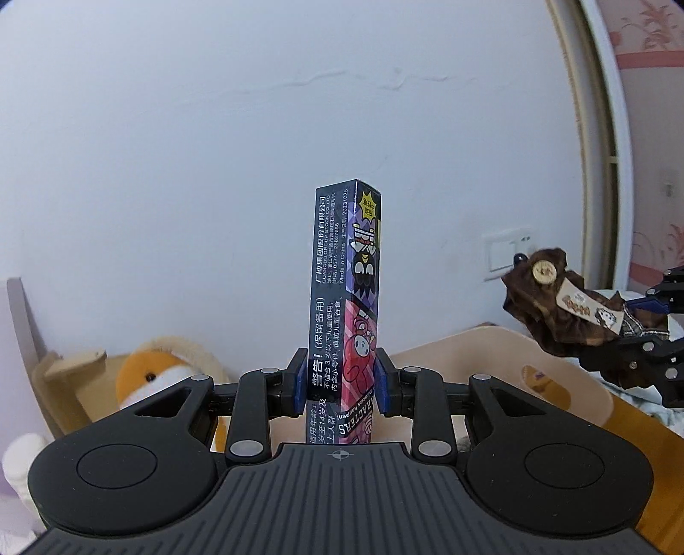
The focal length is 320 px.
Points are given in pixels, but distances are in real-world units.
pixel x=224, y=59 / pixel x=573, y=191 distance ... 77.5 cm
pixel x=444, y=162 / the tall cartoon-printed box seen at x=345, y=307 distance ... 44.4 cm
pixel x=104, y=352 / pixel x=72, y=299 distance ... 10.0 cm
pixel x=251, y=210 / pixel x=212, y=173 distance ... 7.4 cm
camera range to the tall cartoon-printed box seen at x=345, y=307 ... 12.1 cm
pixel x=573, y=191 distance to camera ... 60.0 cm
